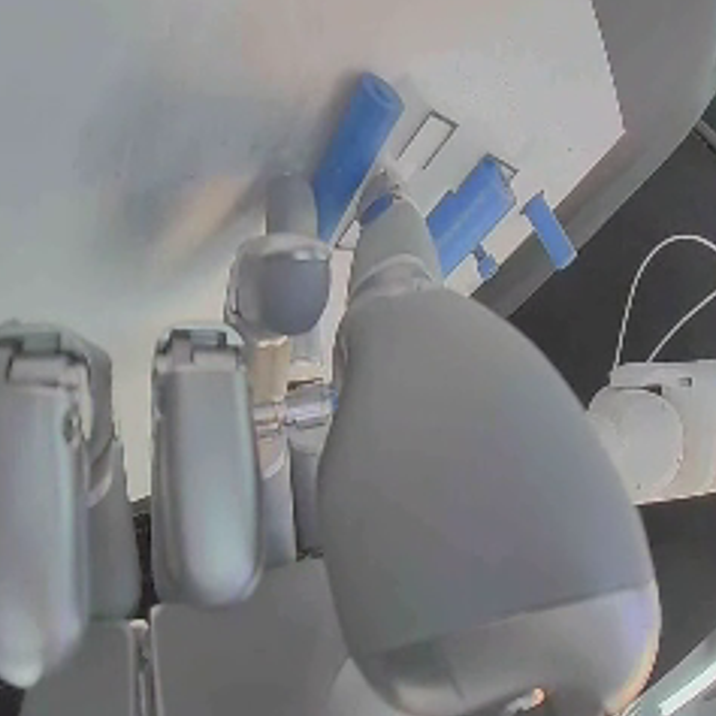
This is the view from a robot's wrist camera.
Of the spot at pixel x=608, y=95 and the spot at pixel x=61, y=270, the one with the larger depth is the spot at pixel x=608, y=95.
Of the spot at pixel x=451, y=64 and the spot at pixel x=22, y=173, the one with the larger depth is the spot at pixel x=451, y=64.
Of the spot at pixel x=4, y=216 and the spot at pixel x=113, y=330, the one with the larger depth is the spot at pixel x=113, y=330.
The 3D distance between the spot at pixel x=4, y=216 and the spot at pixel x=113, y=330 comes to 5.8 cm.
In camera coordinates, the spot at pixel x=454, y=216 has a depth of 15.4 cm.
